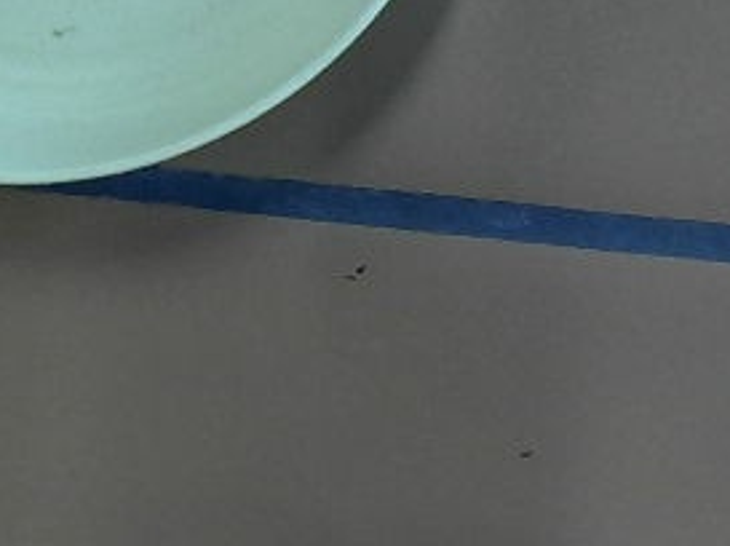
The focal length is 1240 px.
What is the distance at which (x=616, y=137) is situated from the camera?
12.58 inches

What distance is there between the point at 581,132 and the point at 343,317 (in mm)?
79

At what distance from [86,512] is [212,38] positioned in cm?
12.9

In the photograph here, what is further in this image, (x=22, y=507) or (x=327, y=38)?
(x=22, y=507)

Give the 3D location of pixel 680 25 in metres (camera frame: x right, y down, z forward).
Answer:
(0.082, -0.065, 0.318)

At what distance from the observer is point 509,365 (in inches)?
12.64

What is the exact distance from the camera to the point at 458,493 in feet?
1.055

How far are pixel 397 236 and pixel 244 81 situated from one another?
55 millimetres

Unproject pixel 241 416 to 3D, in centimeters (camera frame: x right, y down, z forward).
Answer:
(-3.2, 3.8, 33.4)

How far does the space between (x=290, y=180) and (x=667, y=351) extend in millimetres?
109

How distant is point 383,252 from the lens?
0.329 m

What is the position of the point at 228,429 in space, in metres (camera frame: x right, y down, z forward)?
(-0.036, 0.042, 0.334)

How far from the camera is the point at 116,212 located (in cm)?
34.4

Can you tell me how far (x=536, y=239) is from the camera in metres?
0.322

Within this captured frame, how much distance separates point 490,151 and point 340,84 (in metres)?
0.044

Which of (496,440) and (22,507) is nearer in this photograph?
(496,440)

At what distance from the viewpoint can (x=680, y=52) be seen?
0.317 m

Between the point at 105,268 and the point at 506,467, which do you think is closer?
the point at 506,467

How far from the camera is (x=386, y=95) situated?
13.07 inches

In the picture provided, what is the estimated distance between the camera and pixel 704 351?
1.022 ft

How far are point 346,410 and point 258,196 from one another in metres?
0.061
